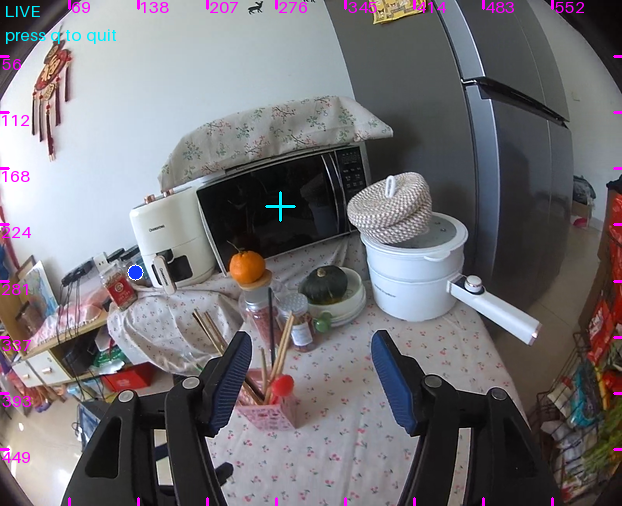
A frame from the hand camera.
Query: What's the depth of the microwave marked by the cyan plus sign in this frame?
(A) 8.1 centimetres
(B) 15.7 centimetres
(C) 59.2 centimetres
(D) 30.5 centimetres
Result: C
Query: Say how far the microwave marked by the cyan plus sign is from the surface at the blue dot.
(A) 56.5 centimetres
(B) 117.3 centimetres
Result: A
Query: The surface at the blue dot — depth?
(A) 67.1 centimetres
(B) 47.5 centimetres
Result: A
